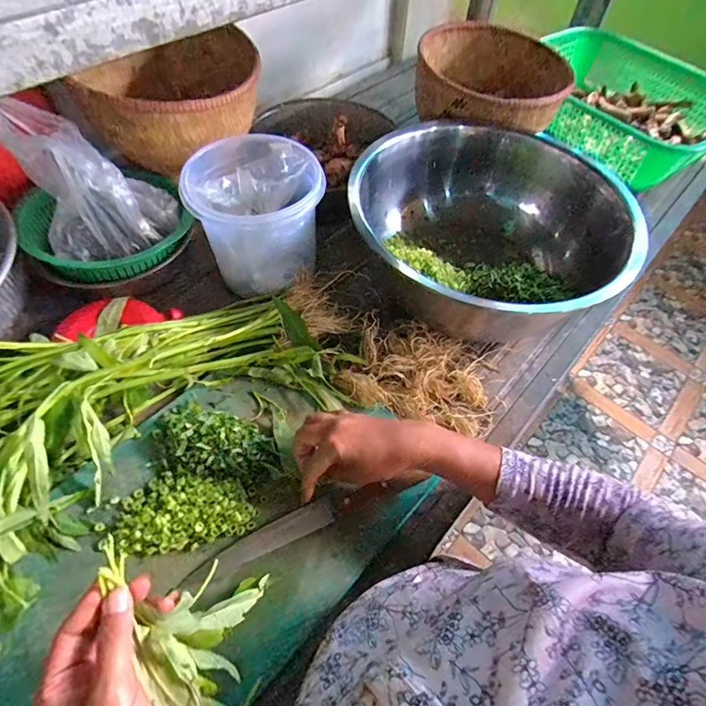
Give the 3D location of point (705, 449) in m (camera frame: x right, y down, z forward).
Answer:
(1.257, 0.343, 1.493)

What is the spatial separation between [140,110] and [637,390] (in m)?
1.789

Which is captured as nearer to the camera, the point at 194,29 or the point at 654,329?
the point at 194,29

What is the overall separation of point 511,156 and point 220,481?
1.992ft

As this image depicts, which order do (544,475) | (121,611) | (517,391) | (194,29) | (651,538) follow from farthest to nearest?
(517,391), (544,475), (651,538), (121,611), (194,29)

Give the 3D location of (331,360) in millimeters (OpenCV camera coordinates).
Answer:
(-28, 9, 541)

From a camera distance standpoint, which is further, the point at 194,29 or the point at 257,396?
the point at 257,396

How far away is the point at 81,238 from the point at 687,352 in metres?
2.106

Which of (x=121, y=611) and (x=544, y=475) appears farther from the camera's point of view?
(x=544, y=475)

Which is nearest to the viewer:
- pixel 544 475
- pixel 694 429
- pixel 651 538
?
pixel 651 538

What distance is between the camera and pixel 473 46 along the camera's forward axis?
0.783 metres

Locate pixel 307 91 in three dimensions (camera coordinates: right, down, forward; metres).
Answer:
(-0.106, -0.612, 0.980)

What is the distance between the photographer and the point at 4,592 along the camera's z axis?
1.264 feet

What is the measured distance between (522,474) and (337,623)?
0.206 m

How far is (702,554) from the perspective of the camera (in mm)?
266

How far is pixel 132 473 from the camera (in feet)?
1.531

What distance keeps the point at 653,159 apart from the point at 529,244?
32.0 centimetres

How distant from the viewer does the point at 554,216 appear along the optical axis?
0.641m

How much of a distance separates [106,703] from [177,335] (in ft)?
1.215

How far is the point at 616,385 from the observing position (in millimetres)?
1609

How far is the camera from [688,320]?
1.868 m

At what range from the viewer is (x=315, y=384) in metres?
0.529

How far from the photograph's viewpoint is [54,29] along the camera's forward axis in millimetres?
165
